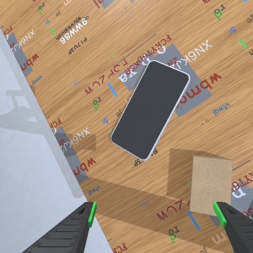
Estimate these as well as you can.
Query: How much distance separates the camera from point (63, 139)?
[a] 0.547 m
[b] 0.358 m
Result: b
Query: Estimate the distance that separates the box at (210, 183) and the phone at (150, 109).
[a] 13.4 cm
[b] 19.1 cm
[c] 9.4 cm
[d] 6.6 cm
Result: a
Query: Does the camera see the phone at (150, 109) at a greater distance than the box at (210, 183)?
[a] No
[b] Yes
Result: b
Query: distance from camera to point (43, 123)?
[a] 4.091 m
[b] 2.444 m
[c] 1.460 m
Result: c
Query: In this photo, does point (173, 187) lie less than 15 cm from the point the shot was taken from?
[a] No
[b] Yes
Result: a
